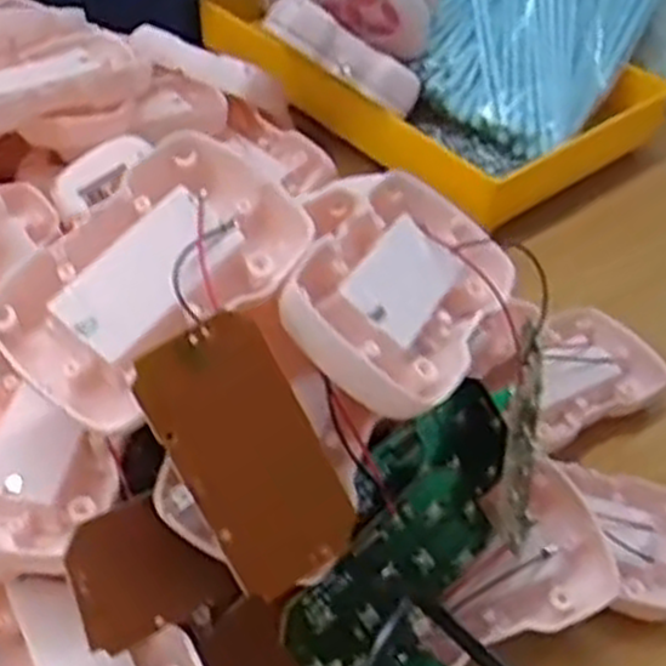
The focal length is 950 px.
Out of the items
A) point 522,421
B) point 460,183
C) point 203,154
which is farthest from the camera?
point 460,183

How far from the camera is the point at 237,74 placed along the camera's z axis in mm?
487

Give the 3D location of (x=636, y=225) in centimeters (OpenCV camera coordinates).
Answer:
(15.1, -5.4, 49.5)

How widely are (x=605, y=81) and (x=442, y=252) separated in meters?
0.269

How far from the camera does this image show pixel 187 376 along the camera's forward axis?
24.3cm

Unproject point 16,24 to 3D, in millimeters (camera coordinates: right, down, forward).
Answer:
(-152, -148, 452)

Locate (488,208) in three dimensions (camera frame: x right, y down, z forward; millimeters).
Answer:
(74, -60, 471)

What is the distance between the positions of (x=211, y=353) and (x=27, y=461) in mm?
69

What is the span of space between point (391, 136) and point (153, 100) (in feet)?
0.410

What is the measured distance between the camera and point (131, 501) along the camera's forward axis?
0.263m

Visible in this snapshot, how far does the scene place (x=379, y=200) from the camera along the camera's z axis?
1.029 ft

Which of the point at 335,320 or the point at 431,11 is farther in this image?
the point at 431,11

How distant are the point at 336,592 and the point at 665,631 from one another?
0.136m

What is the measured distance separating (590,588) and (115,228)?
0.192 meters

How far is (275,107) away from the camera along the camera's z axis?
0.510m

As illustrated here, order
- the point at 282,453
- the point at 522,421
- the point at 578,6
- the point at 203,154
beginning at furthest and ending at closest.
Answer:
the point at 578,6, the point at 522,421, the point at 203,154, the point at 282,453

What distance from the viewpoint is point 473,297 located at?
0.306 metres

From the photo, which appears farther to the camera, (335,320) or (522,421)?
(522,421)

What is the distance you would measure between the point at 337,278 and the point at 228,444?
0.197 feet

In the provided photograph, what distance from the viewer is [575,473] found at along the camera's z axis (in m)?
0.380

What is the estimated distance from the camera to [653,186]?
0.481 m

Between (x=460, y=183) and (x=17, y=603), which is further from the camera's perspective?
(x=460, y=183)

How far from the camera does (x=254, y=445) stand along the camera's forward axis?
9.85 inches
